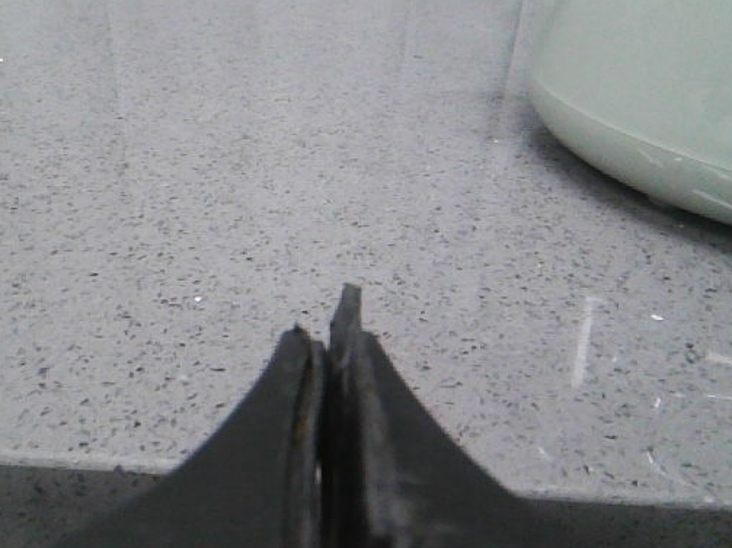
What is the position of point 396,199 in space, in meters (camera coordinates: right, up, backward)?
(0.013, 0.033, -0.312)

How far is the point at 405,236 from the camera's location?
286mm

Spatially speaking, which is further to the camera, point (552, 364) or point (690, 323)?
point (690, 323)

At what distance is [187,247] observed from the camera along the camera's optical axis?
0.265 m

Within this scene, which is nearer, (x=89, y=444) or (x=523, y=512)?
(x=523, y=512)

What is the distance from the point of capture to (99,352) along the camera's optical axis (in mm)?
213

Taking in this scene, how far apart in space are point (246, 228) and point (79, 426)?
0.112 metres

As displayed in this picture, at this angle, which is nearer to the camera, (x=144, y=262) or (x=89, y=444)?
(x=89, y=444)

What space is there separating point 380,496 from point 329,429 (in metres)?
0.040

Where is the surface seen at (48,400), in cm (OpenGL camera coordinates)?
(-8.6, -3.4, -19.5)

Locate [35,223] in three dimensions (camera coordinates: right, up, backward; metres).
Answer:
(-0.127, 0.020, -0.270)

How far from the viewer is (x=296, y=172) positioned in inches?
12.91

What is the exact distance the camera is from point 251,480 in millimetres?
73

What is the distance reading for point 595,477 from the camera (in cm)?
19.1

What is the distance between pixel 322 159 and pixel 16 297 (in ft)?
0.519

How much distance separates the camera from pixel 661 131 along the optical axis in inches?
11.41

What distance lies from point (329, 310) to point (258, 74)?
0.252 metres

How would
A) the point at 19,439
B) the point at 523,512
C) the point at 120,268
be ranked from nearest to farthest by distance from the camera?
the point at 523,512 → the point at 19,439 → the point at 120,268

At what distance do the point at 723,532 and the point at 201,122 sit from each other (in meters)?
0.290

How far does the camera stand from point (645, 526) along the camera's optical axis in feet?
0.617

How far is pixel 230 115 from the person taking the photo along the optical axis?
14.96 inches

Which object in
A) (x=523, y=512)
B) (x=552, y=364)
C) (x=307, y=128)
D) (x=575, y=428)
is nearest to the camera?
(x=523, y=512)

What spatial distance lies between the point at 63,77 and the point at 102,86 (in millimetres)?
28
